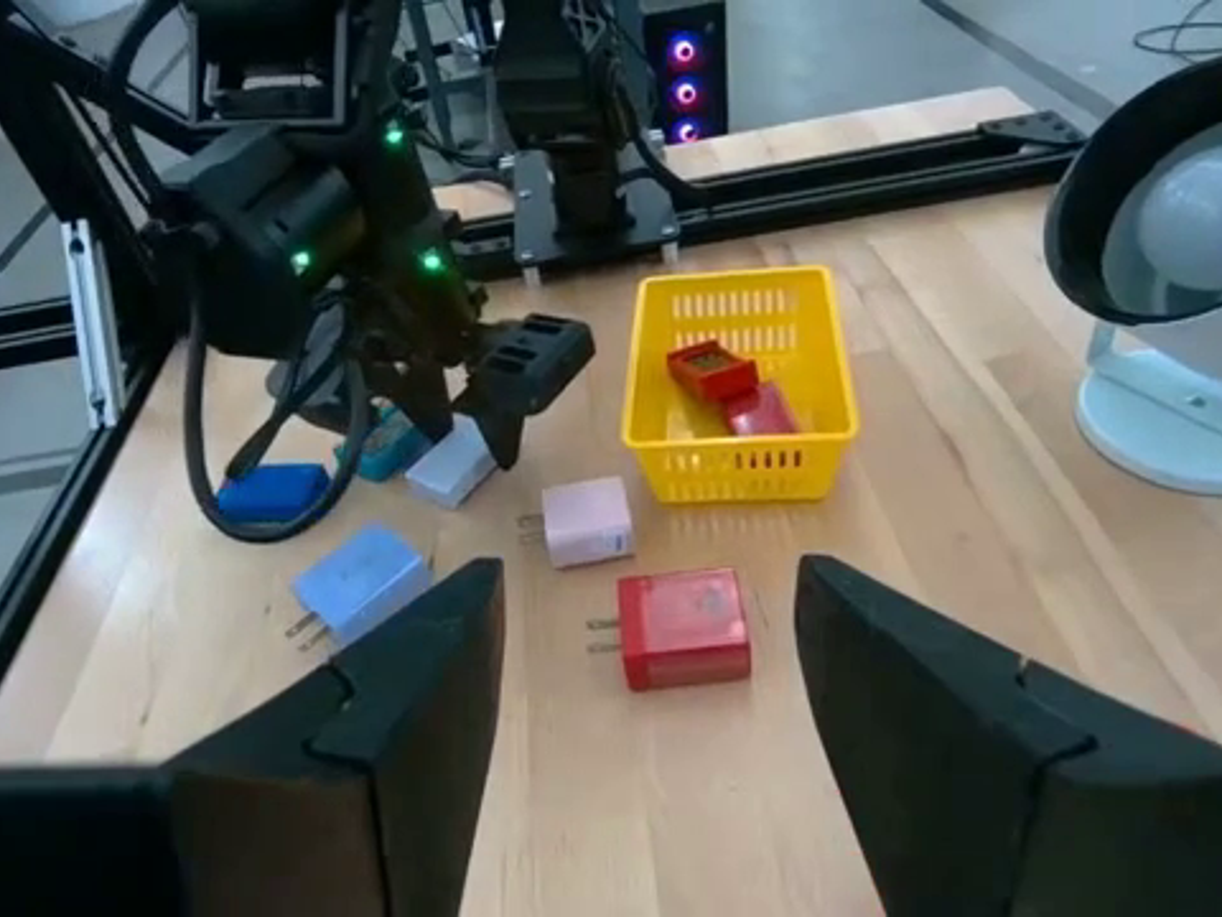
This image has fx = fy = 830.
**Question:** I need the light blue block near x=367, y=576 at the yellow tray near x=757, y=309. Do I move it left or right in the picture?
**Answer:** Right.

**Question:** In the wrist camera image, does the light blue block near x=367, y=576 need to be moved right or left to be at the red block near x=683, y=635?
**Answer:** Right.

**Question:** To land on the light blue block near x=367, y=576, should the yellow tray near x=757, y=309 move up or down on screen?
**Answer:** Down.

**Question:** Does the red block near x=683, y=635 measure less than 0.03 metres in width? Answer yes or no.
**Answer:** No.

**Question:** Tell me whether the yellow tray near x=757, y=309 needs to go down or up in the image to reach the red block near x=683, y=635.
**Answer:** Down.

